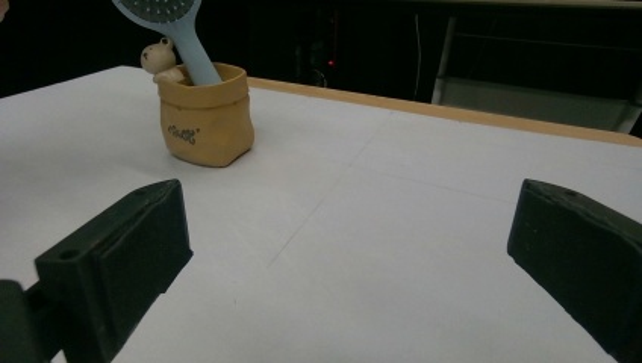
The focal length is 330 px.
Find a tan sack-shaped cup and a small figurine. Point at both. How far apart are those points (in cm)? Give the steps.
Tan sack-shaped cup: at (206, 123), depth ≈ 27.5 cm
Small figurine: at (156, 56), depth ≈ 26.3 cm
Gap across the image ≈ 6.3 cm
Depth gap = 27.5 - 26.3 = 1.2 cm
Total distance = √(gap across the image² + depth gap²) = √(6.3² + 1.2²) = 6.4 cm
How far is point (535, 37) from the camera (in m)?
1.355
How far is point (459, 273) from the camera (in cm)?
19.7
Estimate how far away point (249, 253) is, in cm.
21.2
